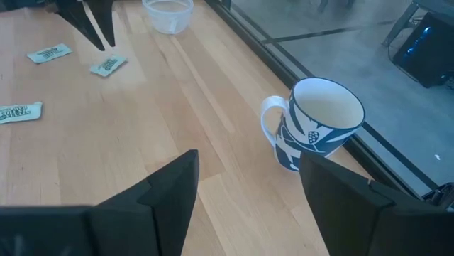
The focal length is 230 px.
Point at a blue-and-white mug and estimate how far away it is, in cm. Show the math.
Location: (323, 114)
Edges: (270, 141), (355, 96)
Apparent size = sqrt((355 - 270)**2 + (141 - 96)**2) = 96 px
Real size ~ 11.8 cm
Distance from the camera = focal length * real size / apparent size = 230 * 11.8 / 96 = 28.3 cm
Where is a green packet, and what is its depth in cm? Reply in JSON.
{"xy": [16, 113], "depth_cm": 31.2}
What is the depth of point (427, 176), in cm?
154.0
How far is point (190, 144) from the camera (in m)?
0.33
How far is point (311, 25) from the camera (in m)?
2.99
